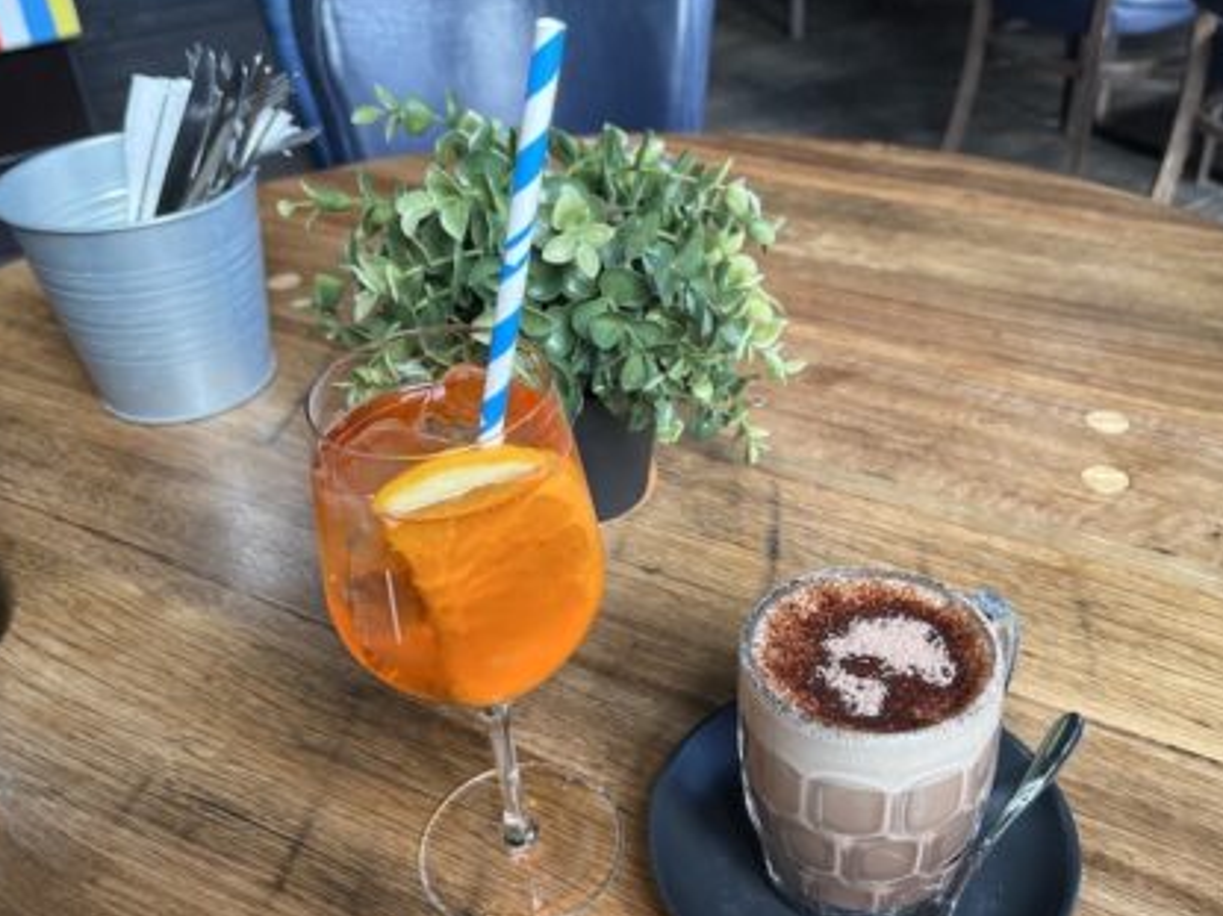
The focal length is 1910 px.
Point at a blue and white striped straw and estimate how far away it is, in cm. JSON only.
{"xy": [520, 222], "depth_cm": 62.1}
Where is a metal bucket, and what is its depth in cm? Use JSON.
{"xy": [145, 284], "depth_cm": 84.8}
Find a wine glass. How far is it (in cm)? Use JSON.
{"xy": [467, 602], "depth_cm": 61.4}
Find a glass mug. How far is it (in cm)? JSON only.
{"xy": [867, 781], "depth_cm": 60.1}
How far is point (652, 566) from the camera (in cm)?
79.7
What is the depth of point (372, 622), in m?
0.631
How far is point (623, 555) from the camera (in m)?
0.804
